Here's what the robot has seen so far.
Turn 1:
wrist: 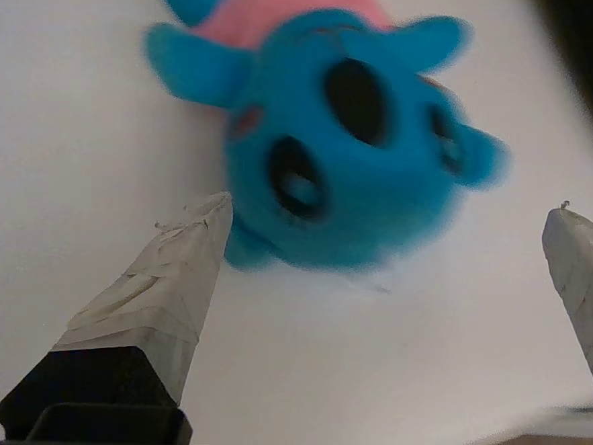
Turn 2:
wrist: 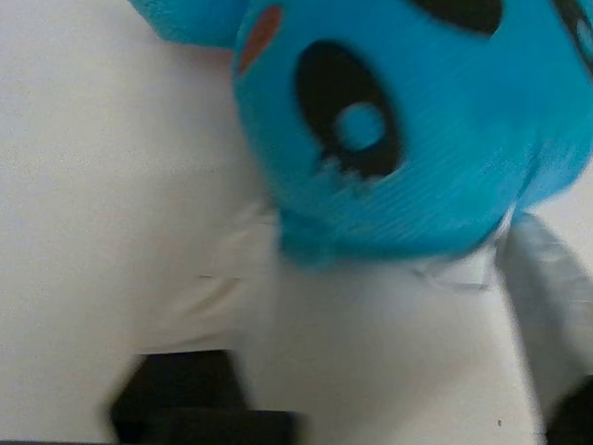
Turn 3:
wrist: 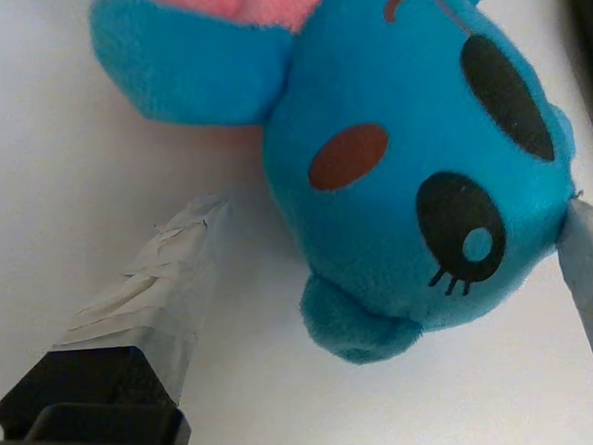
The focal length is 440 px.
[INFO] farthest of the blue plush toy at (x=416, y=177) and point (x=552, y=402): Point (x=552, y=402)
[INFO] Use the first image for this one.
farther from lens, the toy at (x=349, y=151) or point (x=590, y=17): Point (x=590, y=17)
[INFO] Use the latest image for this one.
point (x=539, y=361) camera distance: 19.1 cm
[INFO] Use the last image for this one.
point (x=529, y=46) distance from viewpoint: 29.2 cm
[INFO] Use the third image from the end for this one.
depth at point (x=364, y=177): 16.2 cm
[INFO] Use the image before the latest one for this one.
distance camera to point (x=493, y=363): 14.0 cm
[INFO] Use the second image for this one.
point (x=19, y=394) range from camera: 11.9 cm
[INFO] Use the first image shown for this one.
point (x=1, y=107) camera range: 24.7 cm
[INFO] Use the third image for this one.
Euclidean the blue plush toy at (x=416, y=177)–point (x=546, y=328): 14.6 cm
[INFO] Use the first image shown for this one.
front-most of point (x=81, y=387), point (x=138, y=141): Point (x=81, y=387)
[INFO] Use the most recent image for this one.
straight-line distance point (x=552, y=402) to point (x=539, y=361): 1.8 cm
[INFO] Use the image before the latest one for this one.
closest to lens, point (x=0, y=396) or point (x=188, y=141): Point (x=0, y=396)
